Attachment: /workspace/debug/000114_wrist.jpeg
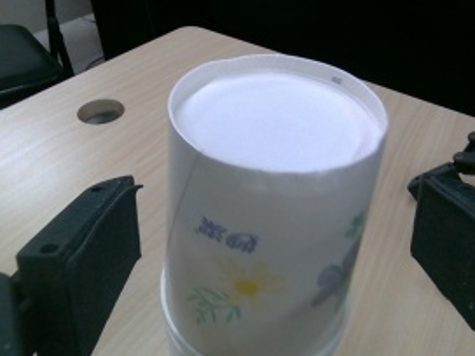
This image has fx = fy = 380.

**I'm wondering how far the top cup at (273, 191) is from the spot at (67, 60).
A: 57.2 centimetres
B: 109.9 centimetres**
B

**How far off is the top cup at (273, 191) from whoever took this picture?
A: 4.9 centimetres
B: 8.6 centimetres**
B

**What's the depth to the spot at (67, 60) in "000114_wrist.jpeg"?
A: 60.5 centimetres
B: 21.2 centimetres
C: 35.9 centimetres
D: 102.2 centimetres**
D

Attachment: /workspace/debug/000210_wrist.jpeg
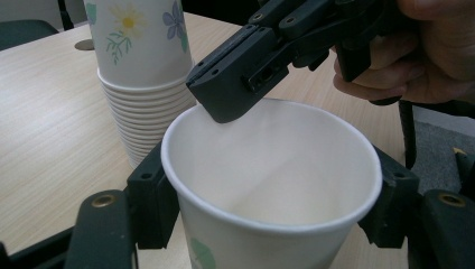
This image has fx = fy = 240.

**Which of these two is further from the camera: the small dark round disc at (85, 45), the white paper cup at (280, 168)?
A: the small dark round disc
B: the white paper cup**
A

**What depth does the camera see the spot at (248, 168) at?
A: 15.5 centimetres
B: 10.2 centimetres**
B

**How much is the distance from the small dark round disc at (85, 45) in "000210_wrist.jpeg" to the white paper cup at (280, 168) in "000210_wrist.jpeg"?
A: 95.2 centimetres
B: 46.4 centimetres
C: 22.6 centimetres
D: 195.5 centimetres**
B

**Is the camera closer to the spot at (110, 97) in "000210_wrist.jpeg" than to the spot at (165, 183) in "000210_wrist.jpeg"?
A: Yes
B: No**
B

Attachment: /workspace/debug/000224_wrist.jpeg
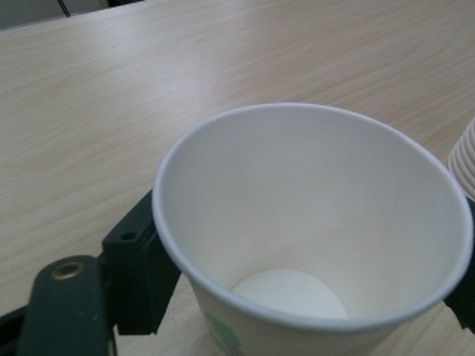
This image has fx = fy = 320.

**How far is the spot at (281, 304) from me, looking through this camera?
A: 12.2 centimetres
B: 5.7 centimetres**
A

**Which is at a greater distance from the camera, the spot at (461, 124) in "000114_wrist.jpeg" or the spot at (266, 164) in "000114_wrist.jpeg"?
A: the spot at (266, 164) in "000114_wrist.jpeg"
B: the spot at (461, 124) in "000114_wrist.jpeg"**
B

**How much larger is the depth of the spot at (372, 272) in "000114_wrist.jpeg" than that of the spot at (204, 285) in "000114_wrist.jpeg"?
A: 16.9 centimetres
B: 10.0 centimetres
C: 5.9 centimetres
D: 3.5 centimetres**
A

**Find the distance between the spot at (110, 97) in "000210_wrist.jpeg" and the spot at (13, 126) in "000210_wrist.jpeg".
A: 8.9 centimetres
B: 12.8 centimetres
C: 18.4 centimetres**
C

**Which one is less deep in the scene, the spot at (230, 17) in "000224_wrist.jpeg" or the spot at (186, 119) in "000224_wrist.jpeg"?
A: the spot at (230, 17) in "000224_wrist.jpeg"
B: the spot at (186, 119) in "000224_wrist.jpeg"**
B

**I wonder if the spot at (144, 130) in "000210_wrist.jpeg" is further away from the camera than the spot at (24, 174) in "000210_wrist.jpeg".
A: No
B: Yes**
A

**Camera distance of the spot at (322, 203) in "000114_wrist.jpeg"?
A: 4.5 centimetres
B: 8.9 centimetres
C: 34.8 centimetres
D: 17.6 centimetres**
B

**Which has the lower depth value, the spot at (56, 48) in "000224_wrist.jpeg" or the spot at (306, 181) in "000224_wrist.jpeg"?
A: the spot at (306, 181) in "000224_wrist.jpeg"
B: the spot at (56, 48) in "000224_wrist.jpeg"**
A

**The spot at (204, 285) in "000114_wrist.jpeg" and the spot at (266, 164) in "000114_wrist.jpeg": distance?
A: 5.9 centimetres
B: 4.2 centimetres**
B

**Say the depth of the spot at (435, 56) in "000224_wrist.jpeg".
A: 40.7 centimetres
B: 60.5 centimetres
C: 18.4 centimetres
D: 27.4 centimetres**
D

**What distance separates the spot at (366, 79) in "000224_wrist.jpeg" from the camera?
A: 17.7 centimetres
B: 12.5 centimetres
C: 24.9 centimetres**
C

